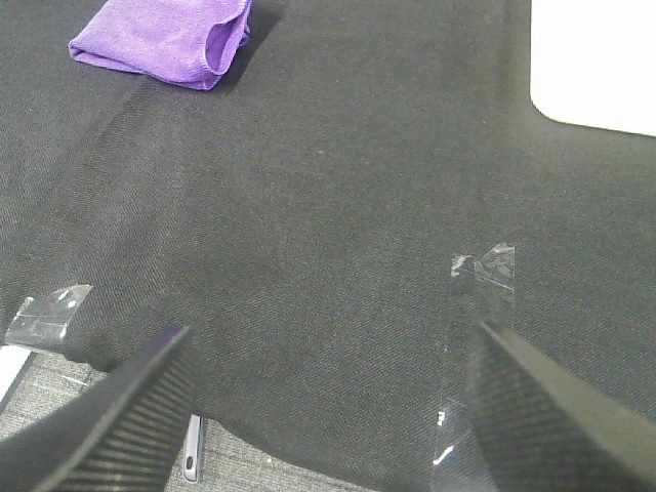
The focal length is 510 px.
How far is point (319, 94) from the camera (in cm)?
47.3
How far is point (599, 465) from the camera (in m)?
0.068
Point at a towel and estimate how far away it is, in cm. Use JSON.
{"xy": [178, 41], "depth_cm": 50.9}
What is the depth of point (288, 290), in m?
0.359
